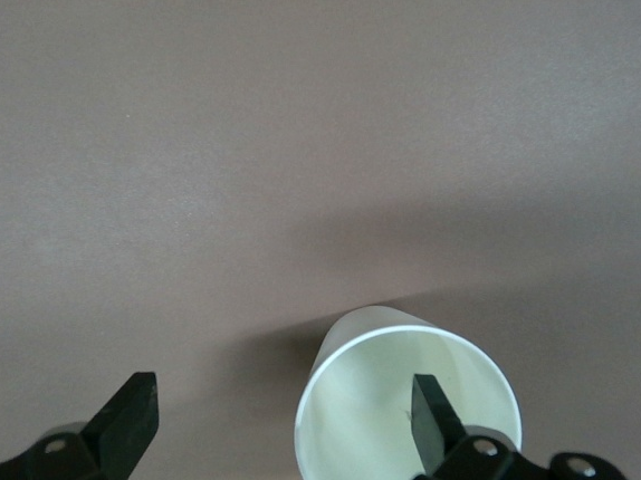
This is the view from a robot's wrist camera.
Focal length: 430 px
**Question:** Of pixel [405, 266] and pixel [404, 327], which one is farther from the camera?
**Answer:** pixel [405, 266]

**Question:** What's the as-the-crow-flies distance from pixel [89, 392] to pixel [316, 303]? Measure in inches.
**Answer:** approximately 5.1 inches

**Question:** What's the depth to pixel [453, 25]? Measure in inches.
**Answer:** approximately 8.8 inches

**Question:** Tell me how far into the scene pixel [316, 303] sits, measured from the camera. Measure in inches.
**Answer:** approximately 9.0 inches

**Question:** Looking at this photo, what's the depth of pixel [265, 366]? Measure in inches.
**Answer:** approximately 9.0 inches

**Question:** How far is pixel [482, 184] from where the picture was taken? Measure in inches.
**Answer:** approximately 9.0 inches

**Question:** What is the depth value of pixel [89, 392]? Measure in inches.
**Answer:** approximately 8.9 inches

**Question:** I'm wondering how far pixel [404, 327] is from pixel [405, 266]. Measure in inches.
**Answer:** approximately 3.4 inches

